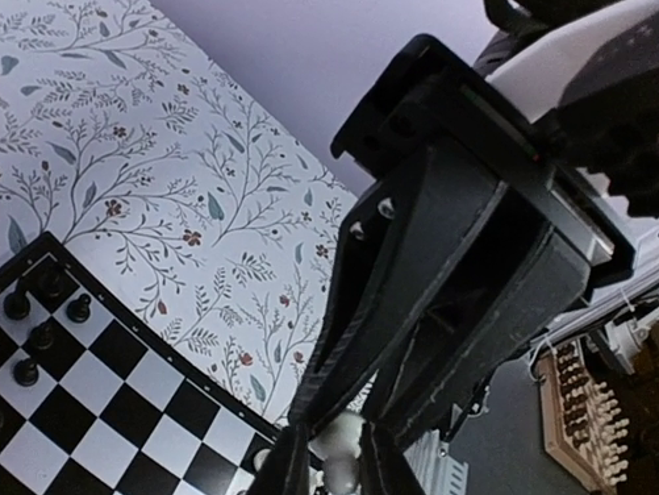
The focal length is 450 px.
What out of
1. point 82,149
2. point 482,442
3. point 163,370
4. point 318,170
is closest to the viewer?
point 163,370

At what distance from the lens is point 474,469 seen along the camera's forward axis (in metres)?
0.464

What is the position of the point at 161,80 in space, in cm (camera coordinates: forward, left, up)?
(46.3, 19.3, 18.7)

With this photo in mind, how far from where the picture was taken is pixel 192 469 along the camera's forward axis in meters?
0.257

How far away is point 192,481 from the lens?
0.252 metres

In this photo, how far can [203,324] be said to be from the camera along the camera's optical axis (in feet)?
1.133

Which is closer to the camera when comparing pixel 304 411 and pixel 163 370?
pixel 304 411

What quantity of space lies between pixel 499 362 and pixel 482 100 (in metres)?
0.068

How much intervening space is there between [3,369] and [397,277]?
238 millimetres

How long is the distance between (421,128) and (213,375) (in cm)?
27.4

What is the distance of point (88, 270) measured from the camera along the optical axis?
0.282 m

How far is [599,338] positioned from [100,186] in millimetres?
1241

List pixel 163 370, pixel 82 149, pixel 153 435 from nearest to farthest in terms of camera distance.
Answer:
pixel 153 435 → pixel 163 370 → pixel 82 149

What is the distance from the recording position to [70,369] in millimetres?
238

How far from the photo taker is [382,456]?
0.262 feet

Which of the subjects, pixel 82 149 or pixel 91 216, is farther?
pixel 82 149

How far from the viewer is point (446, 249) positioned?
102mm

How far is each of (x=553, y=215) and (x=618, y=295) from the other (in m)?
0.655

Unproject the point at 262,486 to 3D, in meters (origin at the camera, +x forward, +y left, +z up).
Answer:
(0.069, 0.011, -0.041)

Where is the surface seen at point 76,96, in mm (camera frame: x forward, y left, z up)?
(365, 242, 140)

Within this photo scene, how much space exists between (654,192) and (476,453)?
1.616 feet

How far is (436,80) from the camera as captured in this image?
0.360 feet

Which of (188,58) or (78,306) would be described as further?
(188,58)
